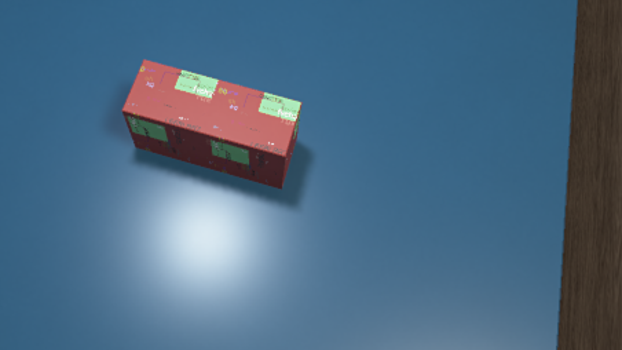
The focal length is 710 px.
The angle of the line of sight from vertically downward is 21°.
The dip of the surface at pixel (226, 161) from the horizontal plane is 90°.
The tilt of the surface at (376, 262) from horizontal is 0°.
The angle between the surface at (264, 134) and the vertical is 90°.
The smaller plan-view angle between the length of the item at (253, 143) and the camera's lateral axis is 15°.
